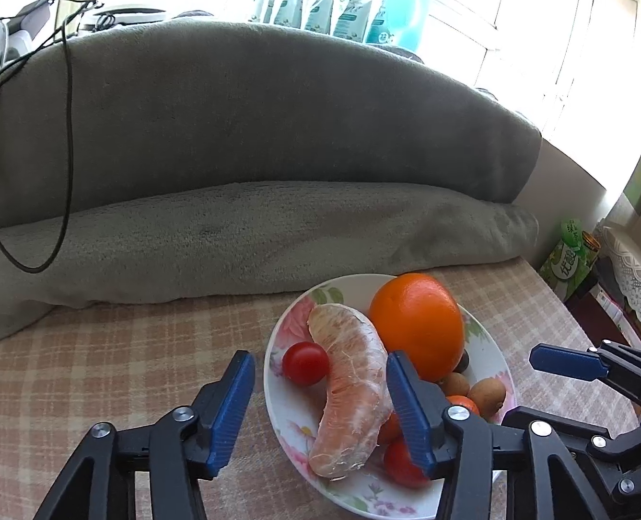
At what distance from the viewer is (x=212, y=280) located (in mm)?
203

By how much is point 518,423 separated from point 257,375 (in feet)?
0.514

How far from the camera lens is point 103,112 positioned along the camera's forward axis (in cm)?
13.9

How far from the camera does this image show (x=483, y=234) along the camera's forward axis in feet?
1.028

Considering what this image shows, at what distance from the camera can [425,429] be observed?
68 mm

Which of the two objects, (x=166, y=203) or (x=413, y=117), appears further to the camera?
(x=413, y=117)

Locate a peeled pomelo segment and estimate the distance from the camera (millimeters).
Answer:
[351, 393], 133 millimeters

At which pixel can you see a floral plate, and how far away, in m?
(279, 393), 0.144 m

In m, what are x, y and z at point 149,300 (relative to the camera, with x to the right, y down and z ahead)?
(-0.129, 0.029, 0.195)

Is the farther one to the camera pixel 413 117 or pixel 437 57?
pixel 437 57

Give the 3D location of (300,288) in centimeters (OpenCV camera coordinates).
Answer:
(-1.6, 2.3, 23.9)

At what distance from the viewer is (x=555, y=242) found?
57.8 centimetres

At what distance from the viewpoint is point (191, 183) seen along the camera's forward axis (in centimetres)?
20.4

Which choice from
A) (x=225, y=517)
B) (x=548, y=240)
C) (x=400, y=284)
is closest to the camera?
(x=225, y=517)

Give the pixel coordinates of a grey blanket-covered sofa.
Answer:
[231, 154]

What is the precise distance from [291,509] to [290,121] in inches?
10.09

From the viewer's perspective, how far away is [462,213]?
30.0 cm

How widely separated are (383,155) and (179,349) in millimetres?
233

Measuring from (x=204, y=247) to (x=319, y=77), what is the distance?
14.8cm

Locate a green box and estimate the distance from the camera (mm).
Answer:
[566, 259], 543 mm

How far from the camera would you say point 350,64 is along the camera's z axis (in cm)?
18.9
